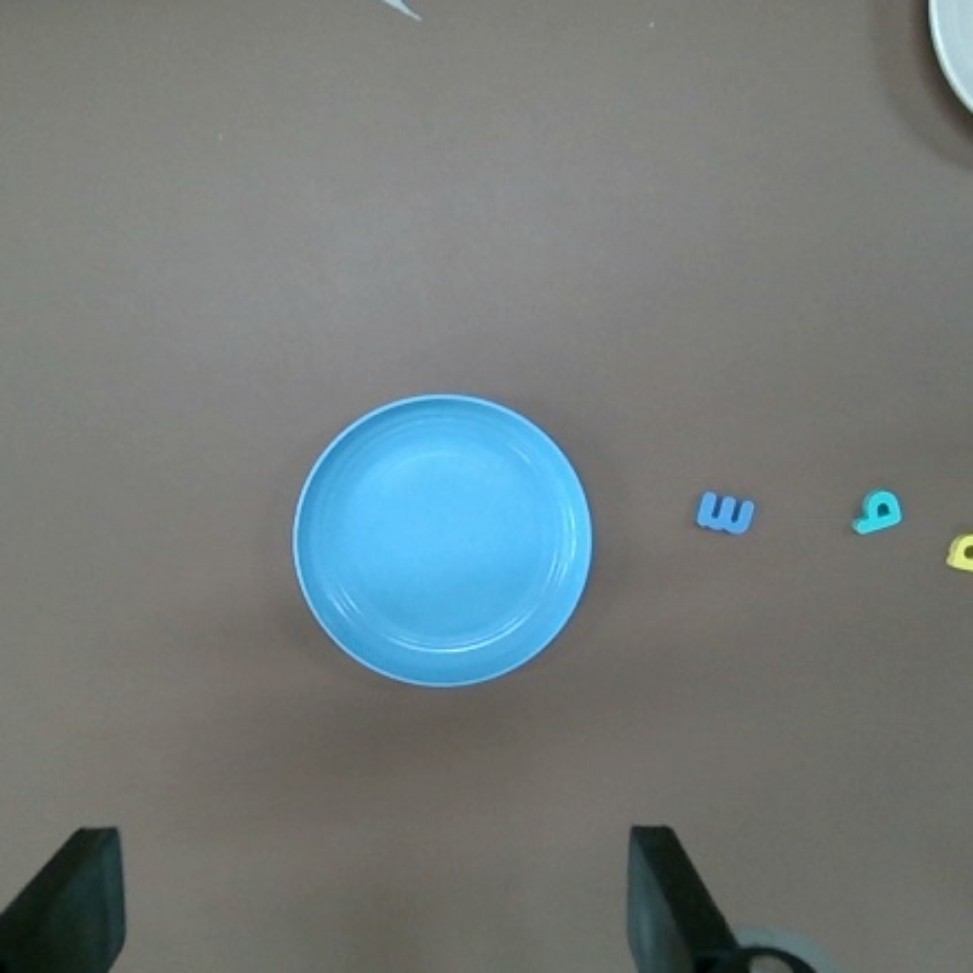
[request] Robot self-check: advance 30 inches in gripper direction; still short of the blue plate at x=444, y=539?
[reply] no
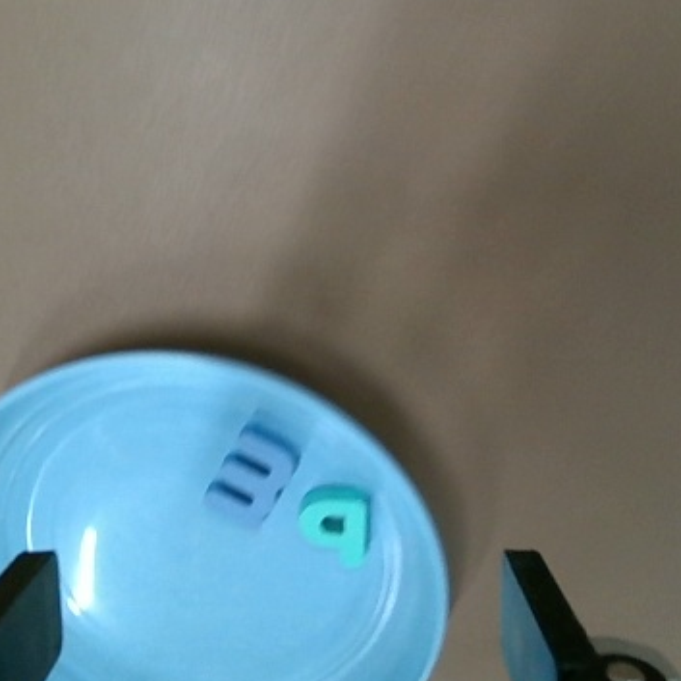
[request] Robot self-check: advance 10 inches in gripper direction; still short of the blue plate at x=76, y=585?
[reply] no
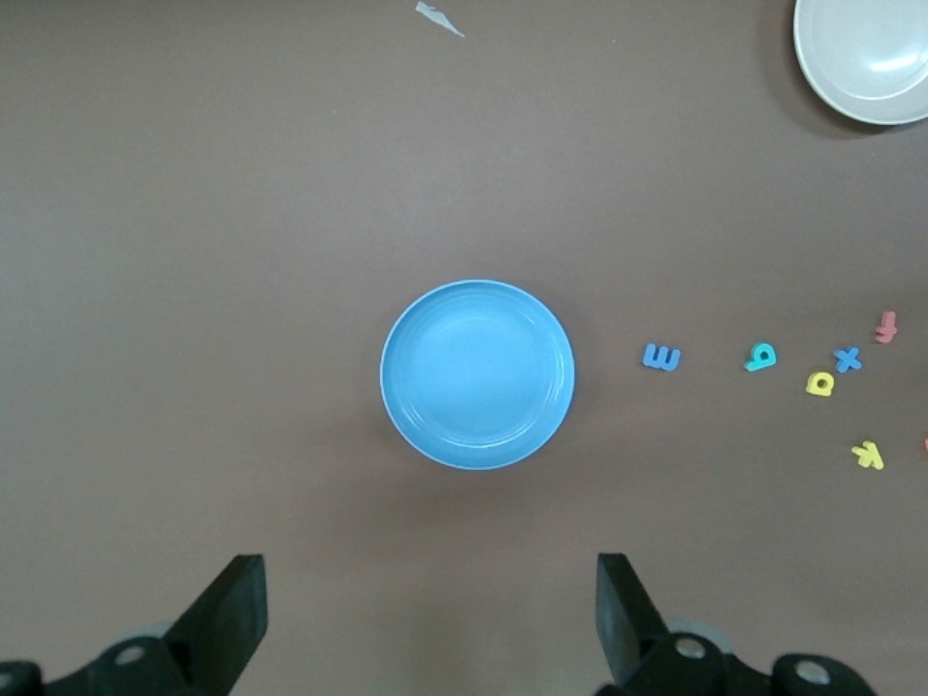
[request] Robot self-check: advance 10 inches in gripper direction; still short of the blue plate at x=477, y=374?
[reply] yes
